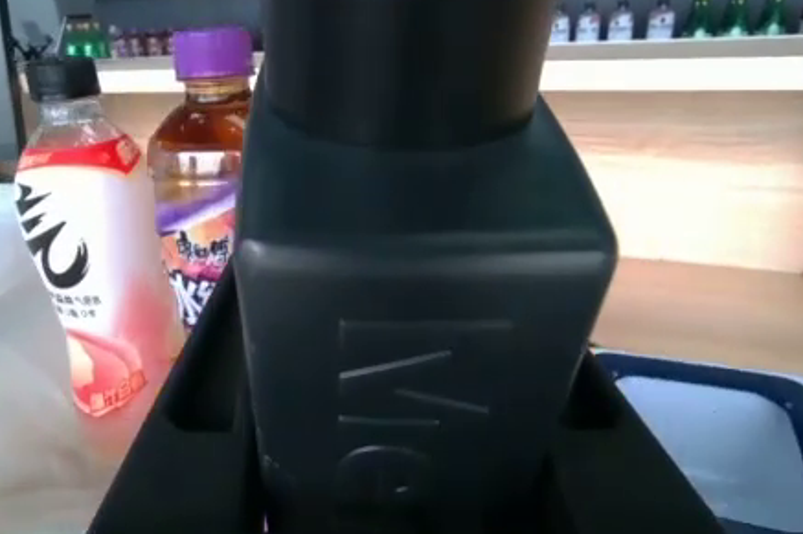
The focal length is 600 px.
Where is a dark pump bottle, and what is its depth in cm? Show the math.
Location: (427, 267)
Opposite edges: (234, 259), (614, 259)
Size in pixels = 614 - 234 = 380 px
True size ≈ 3.4 cm
Distance from the camera = focal length × true size / size in pixels = 600 × 3.4 / 380 = 5.4 cm
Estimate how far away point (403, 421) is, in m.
0.065
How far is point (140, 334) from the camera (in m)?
0.302
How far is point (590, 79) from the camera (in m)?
0.351
